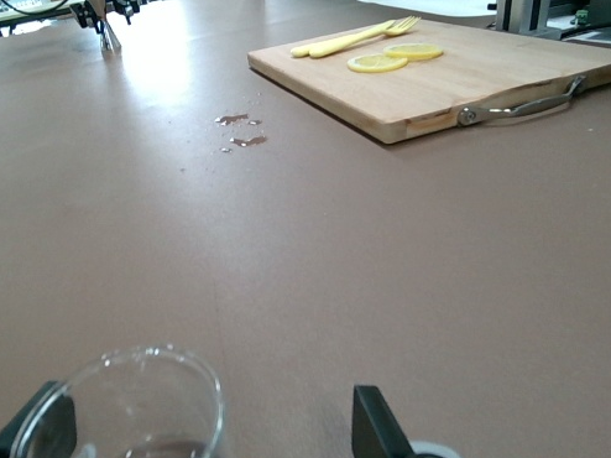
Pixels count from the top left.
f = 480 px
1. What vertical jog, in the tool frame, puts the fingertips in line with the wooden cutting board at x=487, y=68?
up: 161 mm
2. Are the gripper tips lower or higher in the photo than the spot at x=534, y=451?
higher
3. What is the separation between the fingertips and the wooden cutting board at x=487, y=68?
383 mm
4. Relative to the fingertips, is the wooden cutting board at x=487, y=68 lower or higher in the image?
higher
